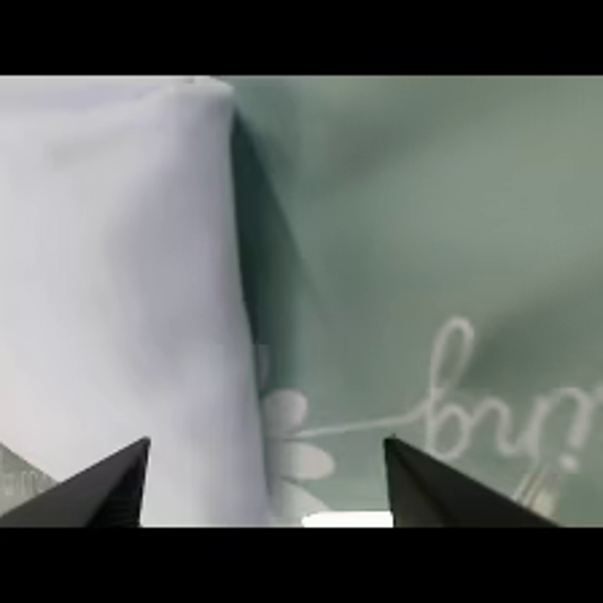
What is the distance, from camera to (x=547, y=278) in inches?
5.39

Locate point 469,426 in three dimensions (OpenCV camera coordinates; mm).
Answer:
(56, 25, 166)

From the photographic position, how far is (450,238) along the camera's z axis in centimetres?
14.8

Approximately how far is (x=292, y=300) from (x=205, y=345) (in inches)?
1.53

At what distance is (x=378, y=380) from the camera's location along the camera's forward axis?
0.592 feet

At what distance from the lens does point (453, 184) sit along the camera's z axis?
0.143 m

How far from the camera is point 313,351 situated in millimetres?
193

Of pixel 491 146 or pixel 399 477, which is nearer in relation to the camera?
pixel 491 146

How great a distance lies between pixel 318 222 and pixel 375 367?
0.045m

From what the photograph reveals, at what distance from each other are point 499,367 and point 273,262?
0.238 feet

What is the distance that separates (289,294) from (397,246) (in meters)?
0.042

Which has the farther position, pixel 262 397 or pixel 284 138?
pixel 262 397

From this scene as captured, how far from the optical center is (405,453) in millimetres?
182

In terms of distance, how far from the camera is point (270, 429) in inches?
8.73

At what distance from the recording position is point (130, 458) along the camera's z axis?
0.175 meters

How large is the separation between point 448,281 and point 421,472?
52mm

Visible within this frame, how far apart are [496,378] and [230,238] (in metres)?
0.089

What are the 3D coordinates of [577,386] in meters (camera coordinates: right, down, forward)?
(0.072, 0.012, 0.142)

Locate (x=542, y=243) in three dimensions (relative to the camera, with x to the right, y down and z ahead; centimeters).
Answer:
(6.1, -2.0, 13.5)

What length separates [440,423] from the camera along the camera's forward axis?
0.172m
